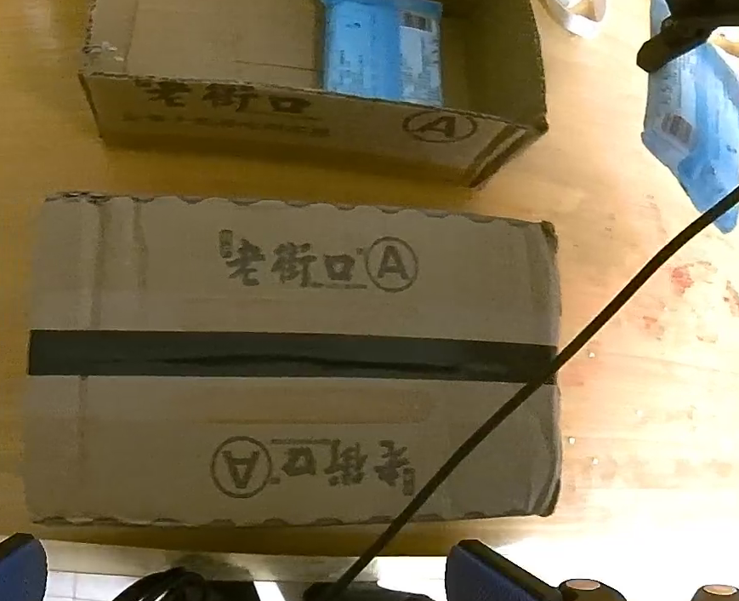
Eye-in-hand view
1. What's the z-distance of the surface at 140,422 from the camera?
1. 21 centimeters
2. 43 centimeters
1. 21 centimeters
2. what is distance of the surface at 537,351 to the camera
1. 12 centimeters
2. 27 centimeters
2. 27 centimeters
3. From the camera, how far is the surface at 104,133?
1. 4 centimeters
2. 30 centimeters
3. 15 centimeters
4. 7 centimeters
2. 30 centimeters
4. How far is the surface at 328,264 from where the picture was taken?
1. 36 centimeters
2. 25 centimeters
3. 52 centimeters
2. 25 centimeters
5. Need depth of the surface at 624,504 from the camera.
1. 36 centimeters
2. 342 centimeters
3. 162 centimeters
4. 77 centimeters
1. 36 centimeters
